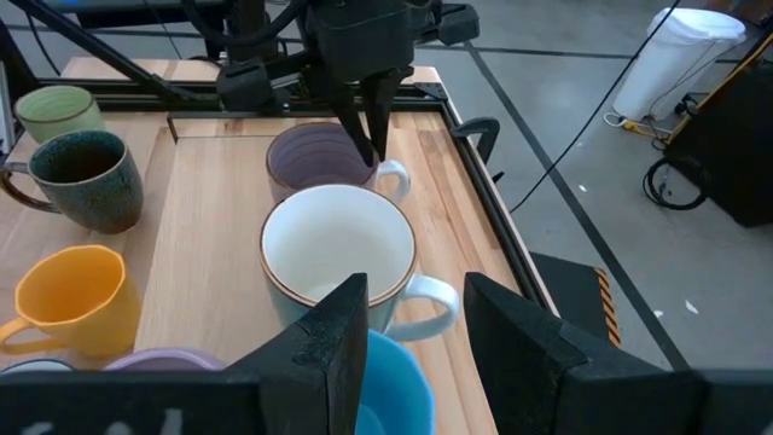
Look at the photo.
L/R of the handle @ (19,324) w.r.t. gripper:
left
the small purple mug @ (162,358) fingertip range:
17.2 cm
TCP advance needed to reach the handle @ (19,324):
20.2 cm
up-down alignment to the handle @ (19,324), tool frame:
down by 15.8 cm
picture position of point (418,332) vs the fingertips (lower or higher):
lower
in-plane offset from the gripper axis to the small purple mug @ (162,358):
left by 12.9 cm, then down by 8.7 cm
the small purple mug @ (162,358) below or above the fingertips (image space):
below
